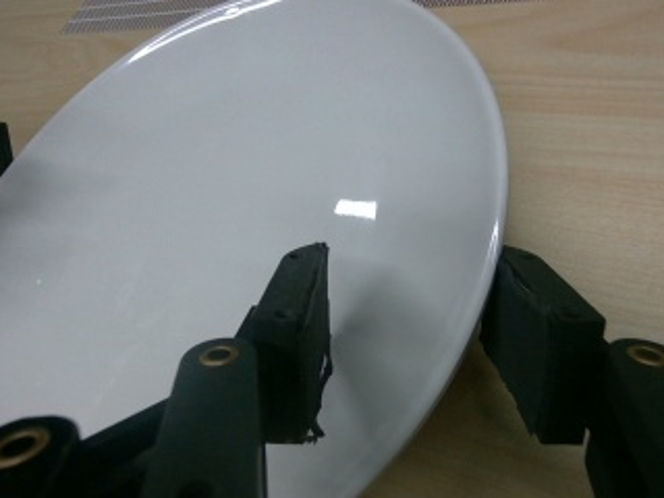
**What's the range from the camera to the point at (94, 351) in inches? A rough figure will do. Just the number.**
7

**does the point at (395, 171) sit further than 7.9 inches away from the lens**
No.

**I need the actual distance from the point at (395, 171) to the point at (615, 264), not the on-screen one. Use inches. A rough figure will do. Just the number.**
3

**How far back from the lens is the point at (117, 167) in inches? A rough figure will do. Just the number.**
8

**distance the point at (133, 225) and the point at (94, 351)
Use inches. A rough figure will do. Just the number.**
2

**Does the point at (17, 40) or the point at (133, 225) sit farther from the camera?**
point at (17, 40)

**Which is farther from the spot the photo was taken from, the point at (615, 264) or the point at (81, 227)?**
point at (81, 227)

